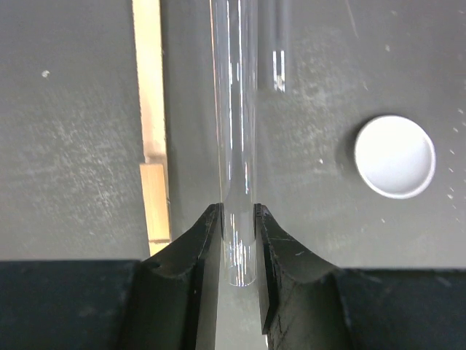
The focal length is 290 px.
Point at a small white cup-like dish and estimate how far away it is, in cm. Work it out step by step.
Position in the image: (394, 149)
Edges: (395, 115), (395, 198)
Span in pixels = 198 − 115 = 83 px
True span ≈ 5.3 cm
Depth = focal length × true span ÷ span in pixels = 290 × 5.3 ÷ 83 = 18.5 cm
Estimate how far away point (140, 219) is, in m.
0.186
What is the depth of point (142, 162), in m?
0.173
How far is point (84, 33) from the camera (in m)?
0.147
